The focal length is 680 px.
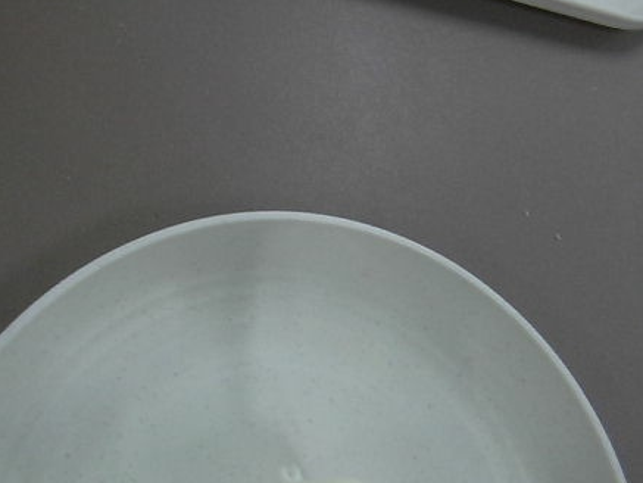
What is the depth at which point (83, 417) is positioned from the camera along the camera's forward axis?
186 mm

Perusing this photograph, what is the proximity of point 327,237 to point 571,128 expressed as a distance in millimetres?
134

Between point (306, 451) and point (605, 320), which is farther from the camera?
point (605, 320)

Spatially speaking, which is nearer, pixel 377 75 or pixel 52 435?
pixel 52 435

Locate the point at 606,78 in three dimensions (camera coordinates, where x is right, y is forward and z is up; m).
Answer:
(0.122, 0.301, 0.069)

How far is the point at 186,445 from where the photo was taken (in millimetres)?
196

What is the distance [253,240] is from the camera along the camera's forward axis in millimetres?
204

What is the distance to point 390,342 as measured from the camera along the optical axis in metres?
0.221

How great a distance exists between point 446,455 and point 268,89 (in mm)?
141

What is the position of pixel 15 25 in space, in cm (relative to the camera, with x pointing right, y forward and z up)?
(-10.5, 23.1, 7.4)

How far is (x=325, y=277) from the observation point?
0.215 m

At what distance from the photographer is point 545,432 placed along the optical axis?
215 millimetres

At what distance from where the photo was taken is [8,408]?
6.76 inches

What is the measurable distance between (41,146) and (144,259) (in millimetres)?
61

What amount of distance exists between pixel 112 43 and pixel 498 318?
161 millimetres

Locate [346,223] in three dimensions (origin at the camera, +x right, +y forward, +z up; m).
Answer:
(0.007, 0.209, 0.006)

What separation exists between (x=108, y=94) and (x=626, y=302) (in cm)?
20.3

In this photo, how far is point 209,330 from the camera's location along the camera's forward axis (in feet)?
0.675

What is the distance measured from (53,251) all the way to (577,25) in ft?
0.784

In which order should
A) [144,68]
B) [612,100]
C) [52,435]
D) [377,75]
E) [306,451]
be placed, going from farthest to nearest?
[612,100] > [377,75] > [144,68] > [306,451] > [52,435]

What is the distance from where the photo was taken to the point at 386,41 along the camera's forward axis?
274mm

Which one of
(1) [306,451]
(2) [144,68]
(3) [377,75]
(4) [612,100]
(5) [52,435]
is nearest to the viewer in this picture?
(5) [52,435]

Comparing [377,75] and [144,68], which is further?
[377,75]
